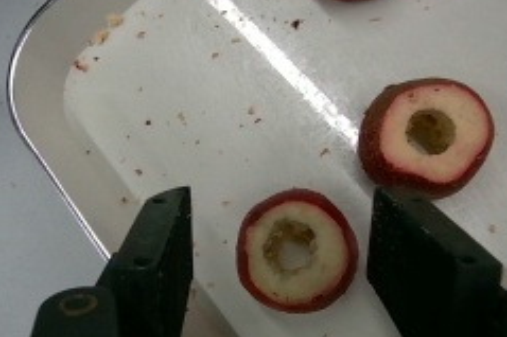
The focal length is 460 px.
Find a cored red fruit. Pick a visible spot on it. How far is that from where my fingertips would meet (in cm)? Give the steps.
Where the fingertips would meet: at (277, 215), depth ~ 11.2 cm
Cored red fruit: at (295, 246), depth ~ 11.7 cm
Ahead = object depth - fingertip depth = 11.7 - 11.2 = 0.5 cm
Right of the fingertips ~ 0.5 cm
Down from the fingertips ~ 0.8 cm
Straight-line distance = sqrt(ahead**2 + right**2 + down**2) = sqrt(0.5**2 + 0.5**2 + 0.8**2) = 1.1 cm
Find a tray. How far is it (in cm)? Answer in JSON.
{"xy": [200, 75], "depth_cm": 14.3}
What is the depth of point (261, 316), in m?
0.13
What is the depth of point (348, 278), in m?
0.11
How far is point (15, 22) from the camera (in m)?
0.17
